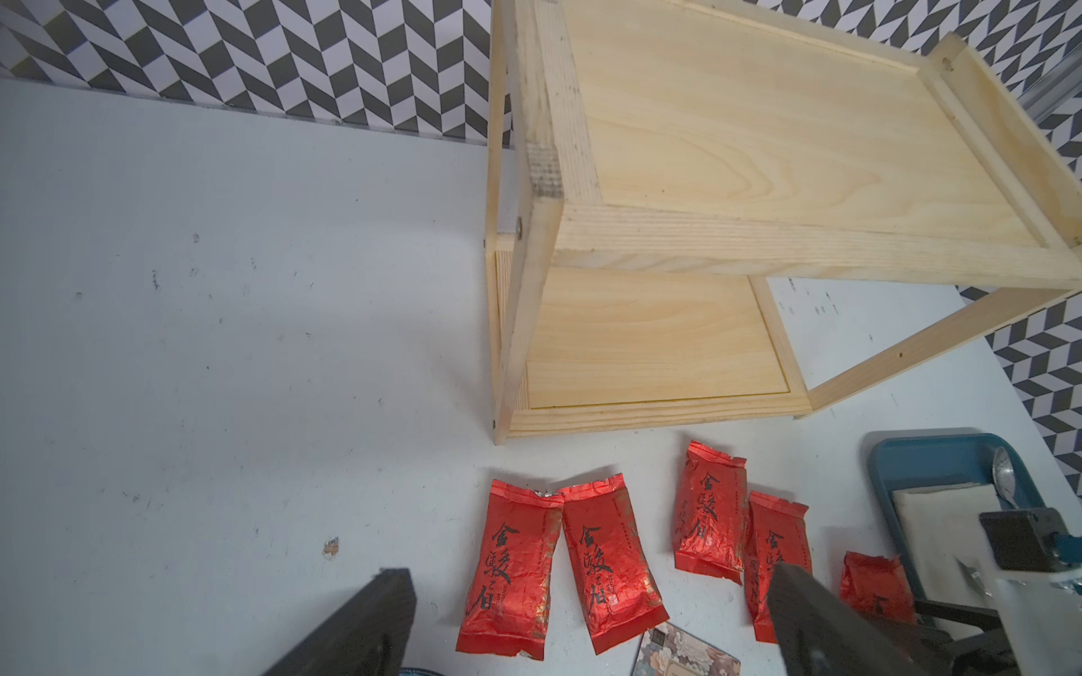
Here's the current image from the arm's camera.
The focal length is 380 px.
If the red pkt at [505, 625] and the metal spoon at [1001, 461] were towed in a line straight toward the camera, would the metal spoon at [1001, 461] be in front?
No.
After rotating the image a quarter turn to the right, would the packet at [877, 592] sit above or below the red pkt at [505, 625]?
Below.
Measured horizontally, which side edge of the photo is a shorter distance from the packet at [877, 592]: right or left?
Right.
If I tell someone to run a cable straight from the camera to one object, which needs less cable, the metal spoon at [1001, 461] or the red pkt at [505, 625]?
The red pkt.
On which side should I place a label so it sits over the metal spoon at [1001, 461], left or right?
Right.
